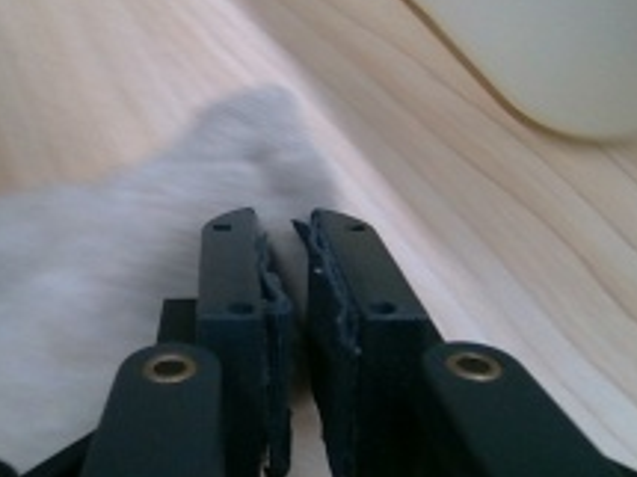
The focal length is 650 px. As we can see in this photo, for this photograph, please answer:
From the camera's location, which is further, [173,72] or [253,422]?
[173,72]

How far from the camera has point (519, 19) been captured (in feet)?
0.489

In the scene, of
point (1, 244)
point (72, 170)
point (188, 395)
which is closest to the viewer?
point (188, 395)

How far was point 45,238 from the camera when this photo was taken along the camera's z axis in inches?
4.59

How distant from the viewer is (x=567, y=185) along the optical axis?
6.34 inches

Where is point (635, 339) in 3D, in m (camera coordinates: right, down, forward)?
(0.065, 0.021, 0.145)

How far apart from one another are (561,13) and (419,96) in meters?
0.038

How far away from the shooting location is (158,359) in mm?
65

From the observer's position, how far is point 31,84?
14.7 cm

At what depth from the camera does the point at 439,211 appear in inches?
5.95

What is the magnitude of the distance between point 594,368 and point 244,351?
0.096 meters

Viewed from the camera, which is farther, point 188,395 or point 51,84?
point 51,84

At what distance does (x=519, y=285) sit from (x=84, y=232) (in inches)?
3.63

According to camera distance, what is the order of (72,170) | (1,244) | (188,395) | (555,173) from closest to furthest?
(188,395), (1,244), (72,170), (555,173)

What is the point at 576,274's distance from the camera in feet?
0.491

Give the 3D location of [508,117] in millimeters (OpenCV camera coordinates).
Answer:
(46, -30, 168)

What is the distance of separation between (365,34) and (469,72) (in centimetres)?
2.9

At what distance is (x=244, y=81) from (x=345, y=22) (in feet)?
0.116

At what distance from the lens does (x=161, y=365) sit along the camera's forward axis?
0.213ft

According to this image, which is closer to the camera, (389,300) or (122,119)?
(389,300)

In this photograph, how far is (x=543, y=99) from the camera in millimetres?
158

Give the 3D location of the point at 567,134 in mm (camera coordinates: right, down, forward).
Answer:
(59, -25, 163)

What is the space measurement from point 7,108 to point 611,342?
5.64 inches
